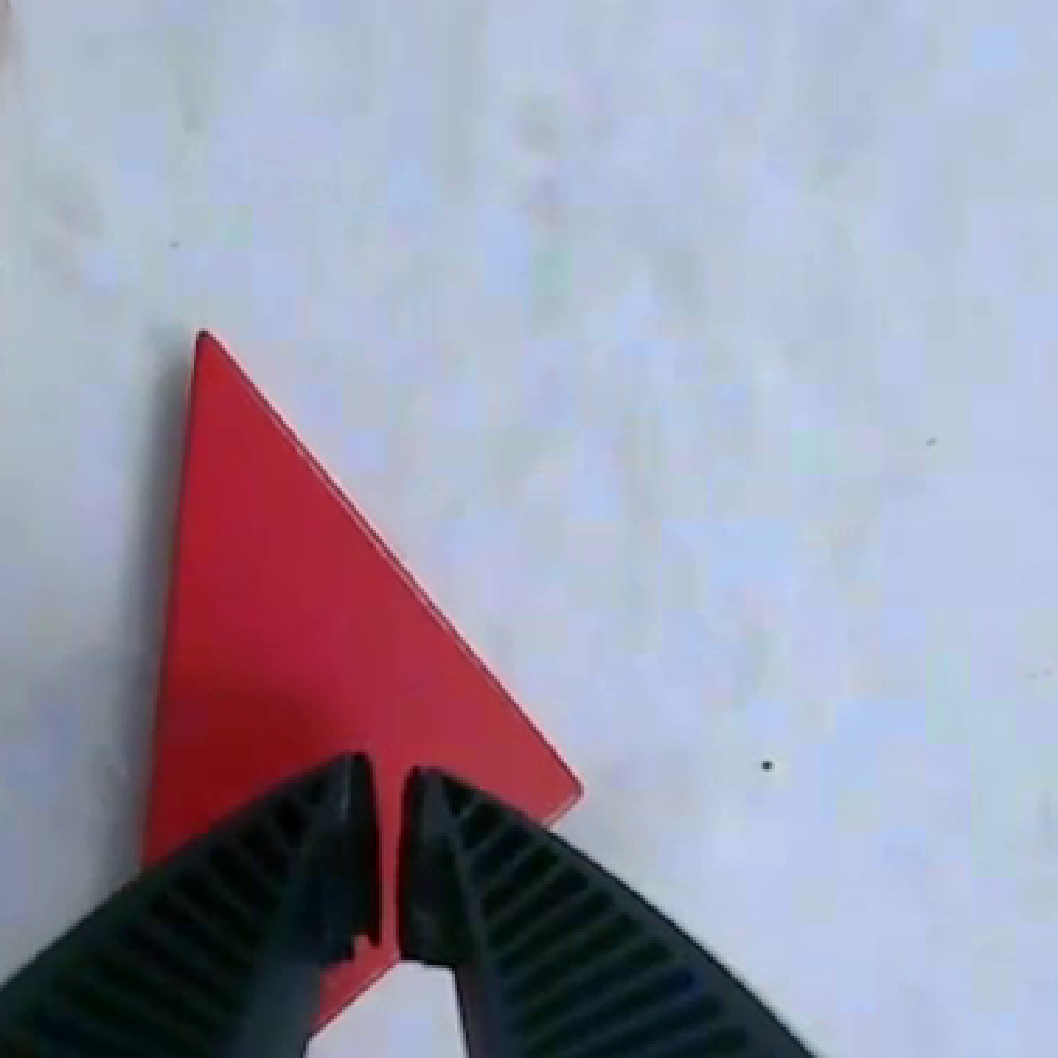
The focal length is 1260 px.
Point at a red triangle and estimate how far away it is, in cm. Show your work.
Location: (296, 613)
Edge pixels: (150, 773), (402, 566)
Size in pixels = sqrt((402 - 150)^2 + (773 - 566)^2) = 326 px
Actual size ≈ 3.6 cm
Depth = focal length * actual size / size in pixels = 1260 * 3.6 / 326 = 13.9 cm
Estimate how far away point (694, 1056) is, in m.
0.089
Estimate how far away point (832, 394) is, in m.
0.161
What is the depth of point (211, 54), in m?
0.152
